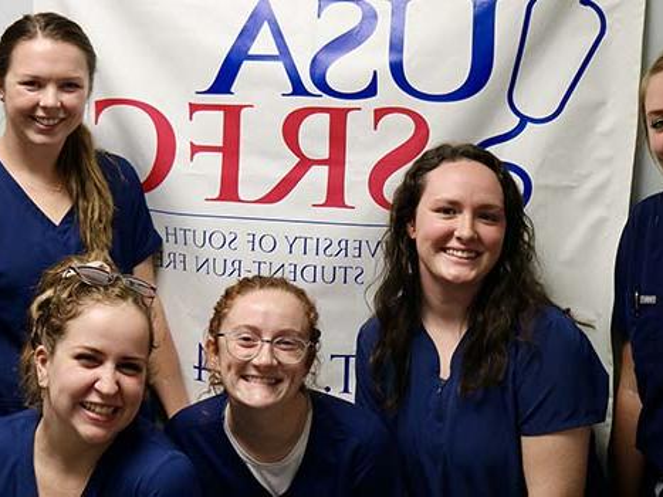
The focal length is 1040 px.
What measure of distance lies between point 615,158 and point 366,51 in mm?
482

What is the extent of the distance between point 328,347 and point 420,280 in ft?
1.17

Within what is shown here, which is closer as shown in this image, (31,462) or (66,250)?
(31,462)

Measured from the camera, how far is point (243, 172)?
2011 millimetres

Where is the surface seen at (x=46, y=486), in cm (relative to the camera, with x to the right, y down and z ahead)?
(-39, 33, 142)

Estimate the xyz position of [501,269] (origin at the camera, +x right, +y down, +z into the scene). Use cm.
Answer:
(27, 3, 169)

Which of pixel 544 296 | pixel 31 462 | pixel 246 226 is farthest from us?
pixel 246 226

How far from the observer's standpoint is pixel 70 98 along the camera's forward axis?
171cm

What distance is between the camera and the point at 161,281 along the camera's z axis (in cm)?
208

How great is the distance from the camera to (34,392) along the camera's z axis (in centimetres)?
153

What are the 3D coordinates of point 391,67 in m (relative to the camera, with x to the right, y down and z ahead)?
(0.11, -0.33, 1.92)

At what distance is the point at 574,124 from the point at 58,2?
1.03 meters

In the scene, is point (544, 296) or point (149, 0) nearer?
point (544, 296)

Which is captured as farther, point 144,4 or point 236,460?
point 144,4

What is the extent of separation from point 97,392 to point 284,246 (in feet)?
2.26

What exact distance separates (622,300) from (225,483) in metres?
0.74

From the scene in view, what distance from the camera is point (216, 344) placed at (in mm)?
1557

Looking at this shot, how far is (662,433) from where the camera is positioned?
5.42 feet

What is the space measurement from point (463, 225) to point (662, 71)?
0.37 meters

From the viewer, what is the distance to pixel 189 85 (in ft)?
6.62

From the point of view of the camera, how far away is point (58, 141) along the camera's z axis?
68.5 inches

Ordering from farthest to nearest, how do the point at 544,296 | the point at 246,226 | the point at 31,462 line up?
the point at 246,226
the point at 544,296
the point at 31,462

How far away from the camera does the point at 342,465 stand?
1.56 meters
